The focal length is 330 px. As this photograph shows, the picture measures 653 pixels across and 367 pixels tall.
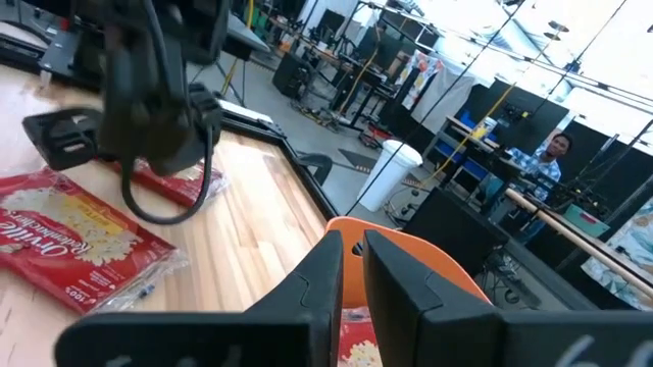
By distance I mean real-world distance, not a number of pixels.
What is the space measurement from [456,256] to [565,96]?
2.885 m

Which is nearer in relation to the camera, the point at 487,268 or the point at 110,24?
the point at 110,24

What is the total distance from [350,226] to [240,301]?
13.7 centimetres

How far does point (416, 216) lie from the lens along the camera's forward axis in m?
2.506

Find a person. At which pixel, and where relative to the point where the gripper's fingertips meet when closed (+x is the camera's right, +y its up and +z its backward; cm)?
(556, 148), offset (198.0, 33.5, -269.5)

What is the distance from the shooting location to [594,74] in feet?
12.094

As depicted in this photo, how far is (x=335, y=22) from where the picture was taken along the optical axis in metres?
4.638

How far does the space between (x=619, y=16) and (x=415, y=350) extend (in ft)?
16.340

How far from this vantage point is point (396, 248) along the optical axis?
89 millimetres

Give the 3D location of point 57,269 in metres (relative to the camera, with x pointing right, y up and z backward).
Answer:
(-0.213, -0.068, -0.262)

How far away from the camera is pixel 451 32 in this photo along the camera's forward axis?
4552 mm

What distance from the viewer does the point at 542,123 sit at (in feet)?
7.606

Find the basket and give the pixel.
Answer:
[437,262]

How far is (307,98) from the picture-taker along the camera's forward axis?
4.856 meters

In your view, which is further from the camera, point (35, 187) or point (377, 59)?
point (377, 59)

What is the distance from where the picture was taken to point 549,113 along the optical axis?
227.0cm

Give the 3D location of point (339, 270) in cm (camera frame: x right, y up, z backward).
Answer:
(0.4, -2.1, -8.1)

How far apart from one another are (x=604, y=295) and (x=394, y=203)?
179.9 centimetres
